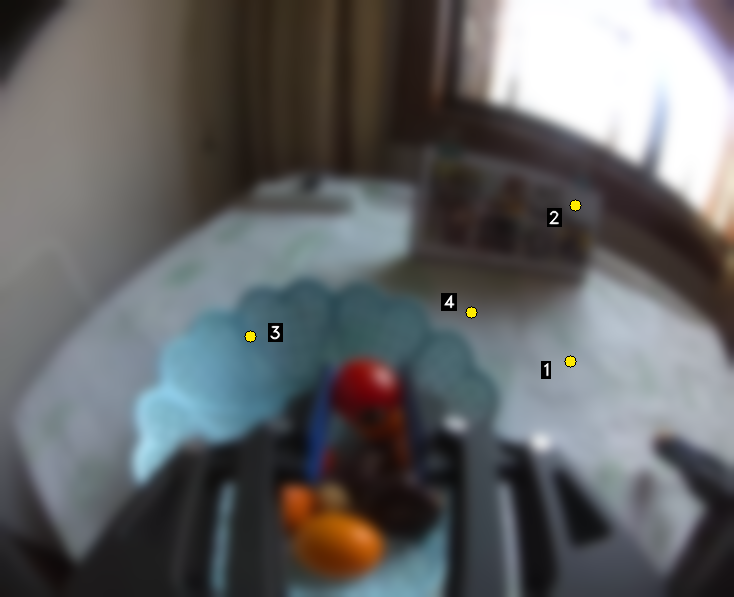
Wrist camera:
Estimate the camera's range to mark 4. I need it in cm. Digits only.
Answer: 27.9
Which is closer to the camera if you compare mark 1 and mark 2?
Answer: mark 1
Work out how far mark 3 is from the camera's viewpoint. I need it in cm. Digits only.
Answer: 19.9
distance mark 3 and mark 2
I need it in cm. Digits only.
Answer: 42.9
